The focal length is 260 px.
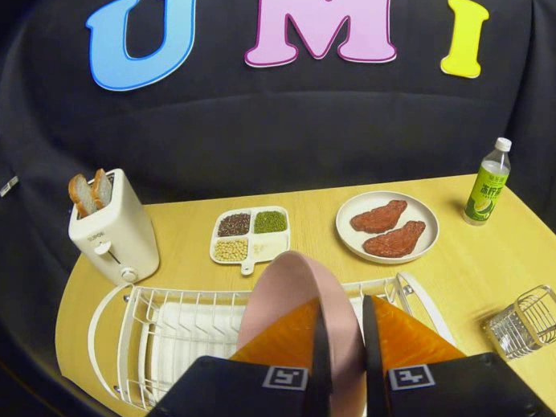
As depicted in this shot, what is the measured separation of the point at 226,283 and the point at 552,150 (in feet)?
3.422

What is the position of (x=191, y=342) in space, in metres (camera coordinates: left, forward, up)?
(0.147, 0.336, -0.228)

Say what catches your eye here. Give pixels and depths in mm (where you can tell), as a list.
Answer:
- toaster (115, 235)
- divided tray (251, 237): 493 mm
- dish rack (150, 336)
- pink plate (292, 286)
- bottle (488, 182): 372 mm
- basket (526, 323): 180 mm

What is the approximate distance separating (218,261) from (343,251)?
223mm

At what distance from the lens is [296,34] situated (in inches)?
16.99

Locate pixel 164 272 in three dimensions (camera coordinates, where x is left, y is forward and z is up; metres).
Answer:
(0.225, 0.460, -0.139)

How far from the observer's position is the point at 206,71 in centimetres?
46.8

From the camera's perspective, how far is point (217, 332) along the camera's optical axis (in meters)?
0.349

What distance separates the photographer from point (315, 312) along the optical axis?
12.9cm

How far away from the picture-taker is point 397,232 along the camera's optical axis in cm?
44.9

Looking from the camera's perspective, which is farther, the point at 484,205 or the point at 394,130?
the point at 394,130

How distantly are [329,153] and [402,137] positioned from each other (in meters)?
0.207

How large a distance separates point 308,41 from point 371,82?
18.3 cm

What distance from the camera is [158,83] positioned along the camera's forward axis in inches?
18.33

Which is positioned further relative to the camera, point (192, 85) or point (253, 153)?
point (253, 153)

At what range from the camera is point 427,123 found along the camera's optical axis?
58.5 cm

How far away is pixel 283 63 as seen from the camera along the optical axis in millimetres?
470

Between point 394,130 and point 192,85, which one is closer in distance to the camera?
point 192,85
